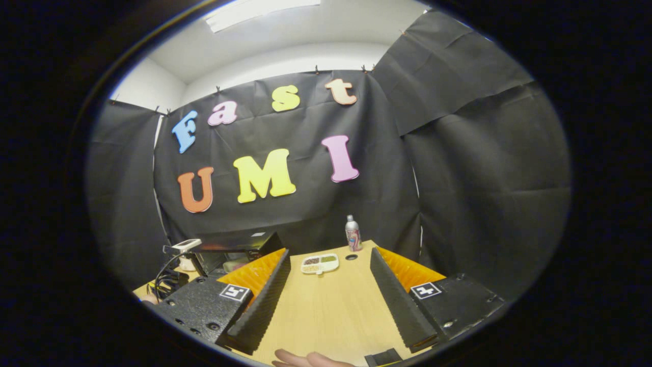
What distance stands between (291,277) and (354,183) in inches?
25.76

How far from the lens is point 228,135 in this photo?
34.05 inches

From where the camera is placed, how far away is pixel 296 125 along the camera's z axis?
929mm

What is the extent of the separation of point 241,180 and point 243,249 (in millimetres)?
550

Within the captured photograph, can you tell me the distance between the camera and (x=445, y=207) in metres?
0.652

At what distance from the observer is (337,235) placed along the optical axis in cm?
91.0

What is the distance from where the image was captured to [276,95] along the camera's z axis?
3.043 feet

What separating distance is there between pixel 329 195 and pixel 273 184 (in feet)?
1.063

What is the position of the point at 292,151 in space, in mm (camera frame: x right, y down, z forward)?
(-202, -233, 916)

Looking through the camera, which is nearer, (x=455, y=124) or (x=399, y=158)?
(x=455, y=124)

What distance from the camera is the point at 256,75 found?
0.965m

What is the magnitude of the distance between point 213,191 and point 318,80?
3.714 ft

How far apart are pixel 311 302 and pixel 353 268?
23.5cm

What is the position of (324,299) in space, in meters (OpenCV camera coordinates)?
(-0.009, 0.385, 0.379)

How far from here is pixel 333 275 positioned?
53.0 cm

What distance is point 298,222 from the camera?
2.897ft

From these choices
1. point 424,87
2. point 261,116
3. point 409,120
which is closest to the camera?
point 424,87

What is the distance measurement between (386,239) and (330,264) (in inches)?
19.07

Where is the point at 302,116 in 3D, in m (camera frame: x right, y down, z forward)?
(-0.158, -0.506, 0.938)

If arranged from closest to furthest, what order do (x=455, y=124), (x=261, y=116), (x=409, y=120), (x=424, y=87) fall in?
1. (x=455, y=124)
2. (x=424, y=87)
3. (x=409, y=120)
4. (x=261, y=116)

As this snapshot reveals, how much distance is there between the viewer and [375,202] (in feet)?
3.112

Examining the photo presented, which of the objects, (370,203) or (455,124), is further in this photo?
(370,203)

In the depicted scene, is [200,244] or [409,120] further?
[409,120]
